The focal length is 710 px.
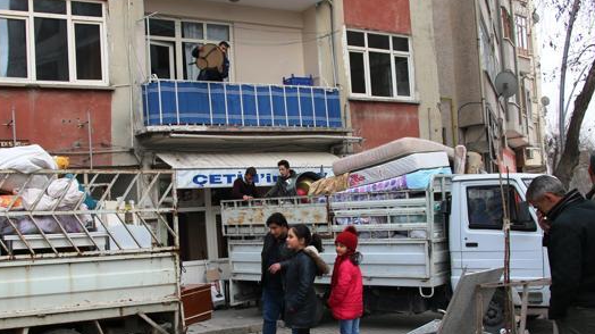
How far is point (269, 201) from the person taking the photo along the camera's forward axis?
38.2ft

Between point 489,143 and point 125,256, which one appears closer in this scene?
point 125,256

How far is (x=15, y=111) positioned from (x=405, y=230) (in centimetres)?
738

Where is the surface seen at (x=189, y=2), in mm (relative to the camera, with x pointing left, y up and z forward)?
(2391, 3611, 15697)

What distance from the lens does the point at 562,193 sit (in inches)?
182

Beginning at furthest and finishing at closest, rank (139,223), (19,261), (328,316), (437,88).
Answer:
(437,88) > (328,316) > (139,223) > (19,261)

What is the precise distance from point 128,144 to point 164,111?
970mm

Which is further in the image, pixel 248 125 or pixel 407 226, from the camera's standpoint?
pixel 248 125

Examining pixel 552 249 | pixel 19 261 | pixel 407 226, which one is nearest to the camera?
pixel 552 249

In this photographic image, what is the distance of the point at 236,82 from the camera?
1602cm

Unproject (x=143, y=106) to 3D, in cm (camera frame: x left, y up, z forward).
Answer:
(298, 118, 1371)

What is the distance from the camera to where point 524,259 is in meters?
9.62

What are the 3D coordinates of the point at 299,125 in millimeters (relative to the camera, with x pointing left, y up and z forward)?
(-35, 899, 15445)

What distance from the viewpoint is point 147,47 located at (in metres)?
14.5

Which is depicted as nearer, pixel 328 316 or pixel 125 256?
pixel 125 256

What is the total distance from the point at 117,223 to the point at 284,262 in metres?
1.96

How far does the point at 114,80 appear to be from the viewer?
1373cm

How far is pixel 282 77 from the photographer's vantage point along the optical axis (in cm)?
1685

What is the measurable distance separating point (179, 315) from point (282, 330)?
368cm

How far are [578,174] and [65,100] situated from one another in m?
15.4

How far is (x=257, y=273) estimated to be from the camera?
11.7 meters

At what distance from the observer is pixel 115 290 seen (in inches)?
280

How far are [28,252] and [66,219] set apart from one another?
0.50 m
